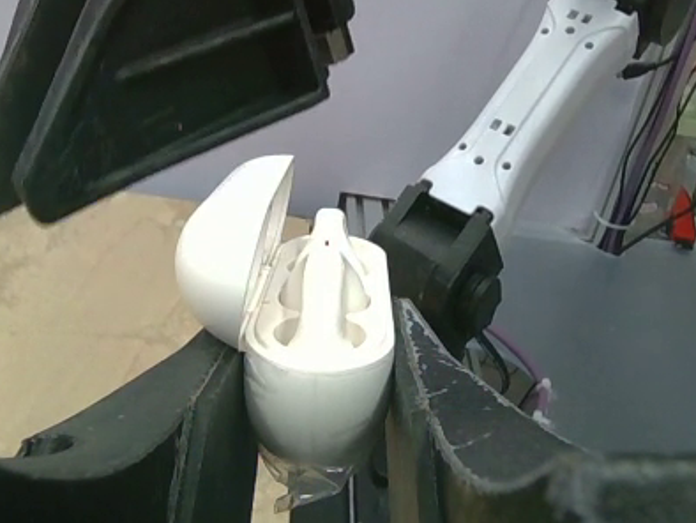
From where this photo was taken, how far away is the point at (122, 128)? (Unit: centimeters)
Estimated at 15.8 centimeters.
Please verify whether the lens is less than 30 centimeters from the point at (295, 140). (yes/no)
No.
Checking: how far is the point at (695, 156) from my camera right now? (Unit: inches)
About 30.9 inches from the camera.
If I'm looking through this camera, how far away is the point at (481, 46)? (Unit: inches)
Around 26.7 inches.
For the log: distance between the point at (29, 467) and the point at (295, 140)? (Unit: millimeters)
Around 688 millimeters.
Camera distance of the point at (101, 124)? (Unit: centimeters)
Roughly 15.5 centimeters.
